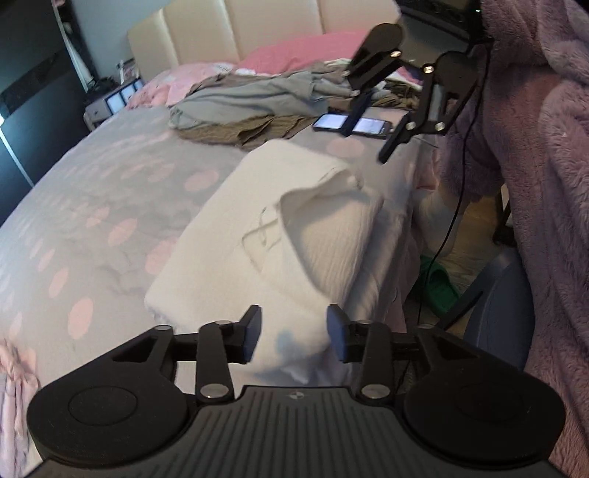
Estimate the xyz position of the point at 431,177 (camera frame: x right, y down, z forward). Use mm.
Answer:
(331, -170, 604)

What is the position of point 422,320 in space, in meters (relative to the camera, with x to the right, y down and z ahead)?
(0.370, 0.217, 0.734)

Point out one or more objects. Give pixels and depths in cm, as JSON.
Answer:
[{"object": "phone", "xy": [331, 121], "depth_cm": 53.3}, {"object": "grey pink-dotted bed cover", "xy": [92, 206], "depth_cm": 55.5}, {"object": "folded white ribbed knit garment", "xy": [295, 228], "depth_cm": 27.6}]

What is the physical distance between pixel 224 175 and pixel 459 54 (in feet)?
1.39

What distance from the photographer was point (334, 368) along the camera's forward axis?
245 millimetres

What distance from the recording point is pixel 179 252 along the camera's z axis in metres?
0.29

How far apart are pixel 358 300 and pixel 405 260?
0.21 metres

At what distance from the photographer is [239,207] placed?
0.31m

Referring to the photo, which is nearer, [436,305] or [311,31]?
[436,305]

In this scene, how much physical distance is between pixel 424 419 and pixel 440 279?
807mm

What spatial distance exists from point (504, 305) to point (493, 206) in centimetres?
91.2

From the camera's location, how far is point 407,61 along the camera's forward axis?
0.21 meters

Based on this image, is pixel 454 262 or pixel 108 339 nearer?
pixel 108 339

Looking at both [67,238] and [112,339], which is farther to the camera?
[67,238]

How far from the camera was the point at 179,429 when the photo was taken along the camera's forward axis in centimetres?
4.3

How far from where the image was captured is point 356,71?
239 millimetres

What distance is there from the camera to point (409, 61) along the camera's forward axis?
0.672ft

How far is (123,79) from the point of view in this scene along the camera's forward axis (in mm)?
1492
